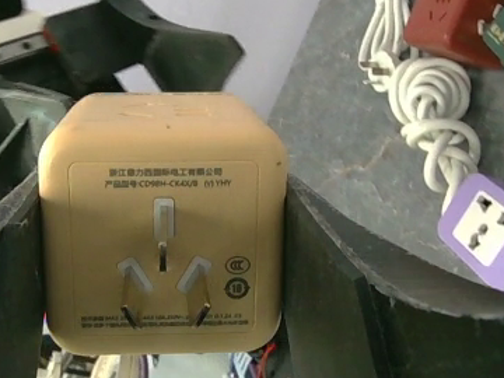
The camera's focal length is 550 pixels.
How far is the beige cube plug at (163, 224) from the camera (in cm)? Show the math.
Real size: about 5.3 cm
Opposite edges: (42, 224), (282, 224)
Apparent size = 282 - 42 = 240 px
Depth = focal length * real size / apparent size = 550 * 5.3 / 240 = 12.1 cm
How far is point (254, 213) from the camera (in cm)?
12.1
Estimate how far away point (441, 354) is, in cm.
5.2
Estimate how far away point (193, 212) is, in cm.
12.1
